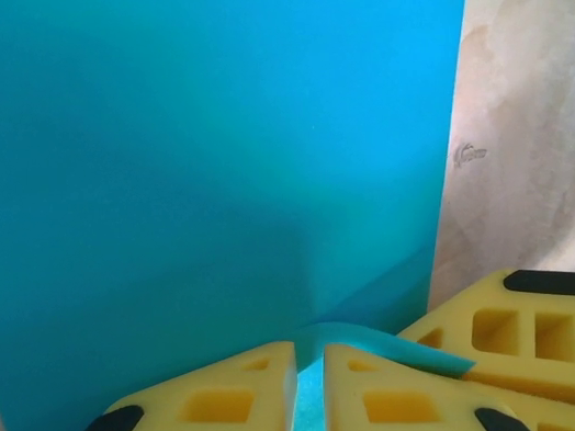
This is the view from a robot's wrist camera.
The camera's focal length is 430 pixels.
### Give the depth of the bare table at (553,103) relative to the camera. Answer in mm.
130

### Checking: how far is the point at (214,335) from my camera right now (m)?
0.080

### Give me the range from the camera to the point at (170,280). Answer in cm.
7.2

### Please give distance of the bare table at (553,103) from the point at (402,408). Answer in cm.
11.0

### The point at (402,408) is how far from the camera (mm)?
71

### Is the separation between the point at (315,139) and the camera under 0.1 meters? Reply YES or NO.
YES

